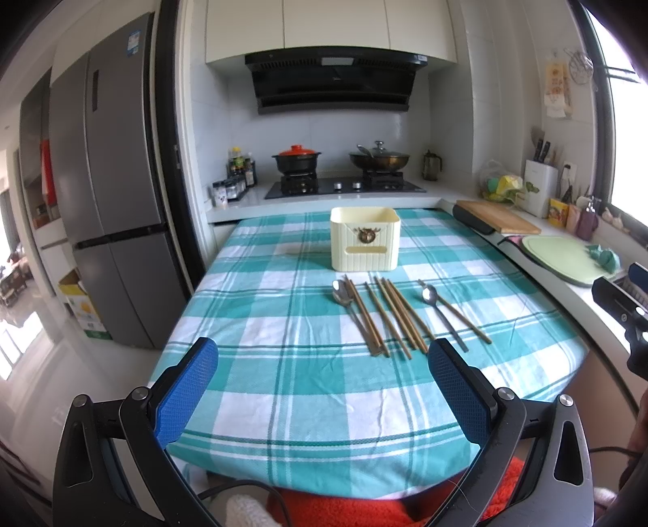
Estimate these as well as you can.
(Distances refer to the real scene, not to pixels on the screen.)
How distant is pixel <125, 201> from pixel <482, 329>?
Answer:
Best guess: 1.331 metres.
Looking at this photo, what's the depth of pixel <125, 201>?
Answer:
0.840 metres or so.
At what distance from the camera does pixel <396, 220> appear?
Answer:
0.579 metres from the camera.
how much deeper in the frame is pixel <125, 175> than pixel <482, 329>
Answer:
The gap is 0.394 metres.
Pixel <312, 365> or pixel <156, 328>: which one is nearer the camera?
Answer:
Pixel <312, 365>, it seems.
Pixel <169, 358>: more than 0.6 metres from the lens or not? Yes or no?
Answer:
no
